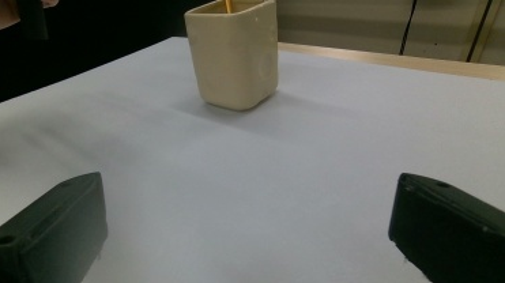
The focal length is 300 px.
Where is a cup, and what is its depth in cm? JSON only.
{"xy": [232, 37], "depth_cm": 29.6}
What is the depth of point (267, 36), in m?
0.321
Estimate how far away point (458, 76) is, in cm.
34.5
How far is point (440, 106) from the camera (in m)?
0.302
